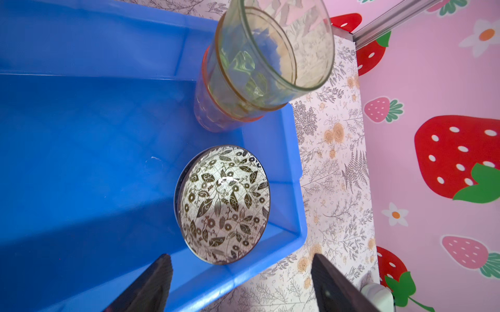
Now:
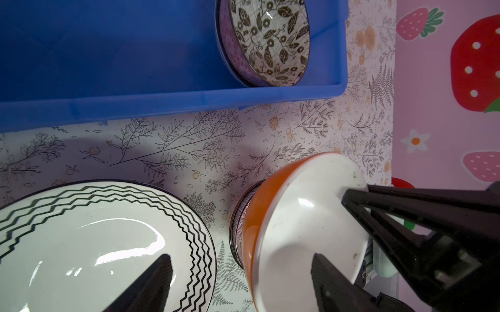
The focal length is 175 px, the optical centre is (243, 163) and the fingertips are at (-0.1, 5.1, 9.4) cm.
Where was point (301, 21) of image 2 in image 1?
[260, 178]
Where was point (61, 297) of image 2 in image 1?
out of view
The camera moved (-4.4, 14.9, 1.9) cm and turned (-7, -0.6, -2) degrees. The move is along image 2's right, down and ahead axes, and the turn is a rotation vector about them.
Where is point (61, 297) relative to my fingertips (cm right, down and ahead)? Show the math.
Same point in image 1: out of view, so can't triangulate
Estimated depth ≈ 16.6 cm
Right of the camera ≈ -17.4 cm
Down from the camera ≈ 12.0 cm
From the fingertips = (right, down, depth) − fingertips = (-17.4, 12.0, 16.6) − (-0.1, 5.1, 9.4) = (-17.3, 6.9, 7.2) cm
Between the fingers? no
